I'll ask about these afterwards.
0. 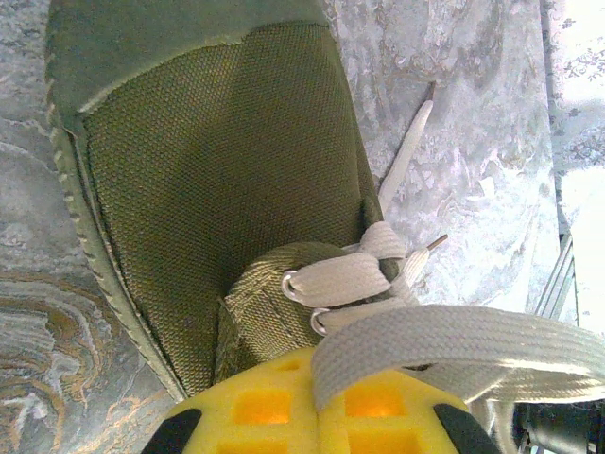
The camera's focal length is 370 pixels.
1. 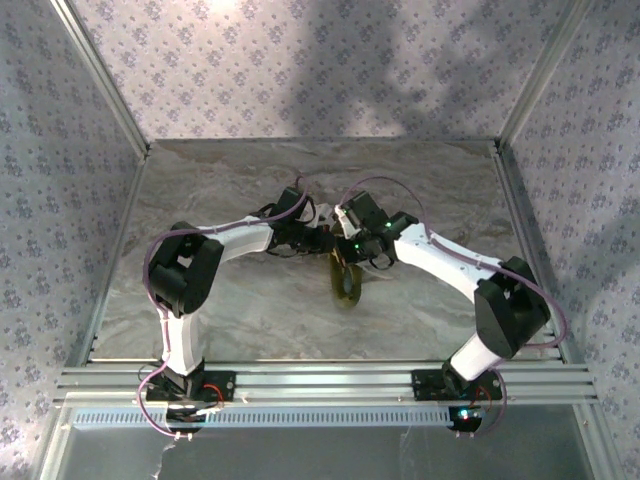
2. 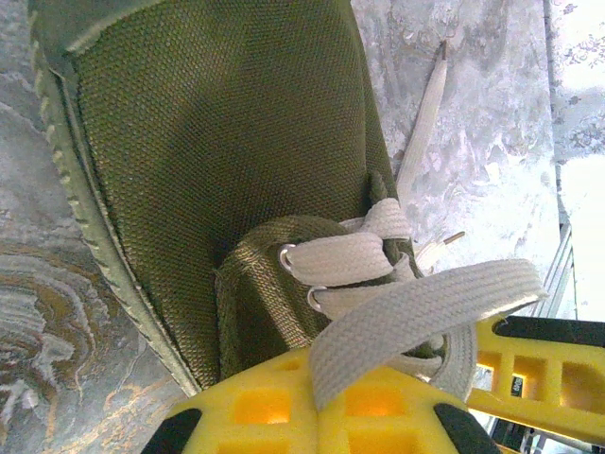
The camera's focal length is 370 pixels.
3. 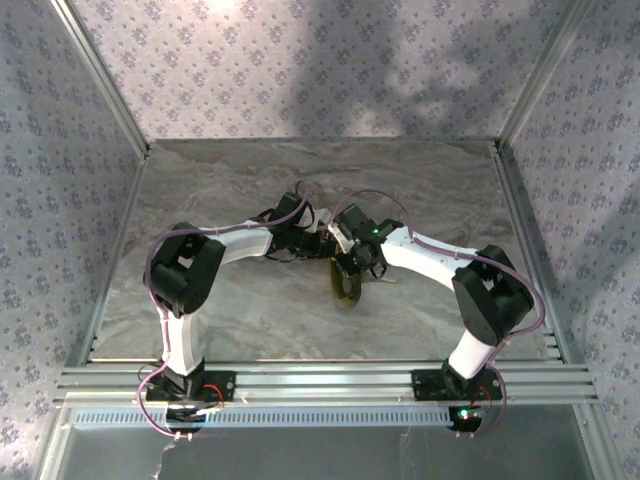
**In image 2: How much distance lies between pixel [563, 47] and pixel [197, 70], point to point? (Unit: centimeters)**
58.3 cm.

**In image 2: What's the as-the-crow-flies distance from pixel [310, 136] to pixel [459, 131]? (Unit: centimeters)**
20.1 cm.

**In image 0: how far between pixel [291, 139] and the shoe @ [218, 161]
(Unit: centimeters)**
2.3 cm.

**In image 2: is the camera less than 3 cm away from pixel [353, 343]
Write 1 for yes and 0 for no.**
0

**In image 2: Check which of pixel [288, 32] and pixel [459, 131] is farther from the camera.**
Pixel [459, 131].

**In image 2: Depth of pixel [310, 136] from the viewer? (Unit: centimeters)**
10.2 cm.

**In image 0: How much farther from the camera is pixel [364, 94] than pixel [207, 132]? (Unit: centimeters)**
10.0 cm.

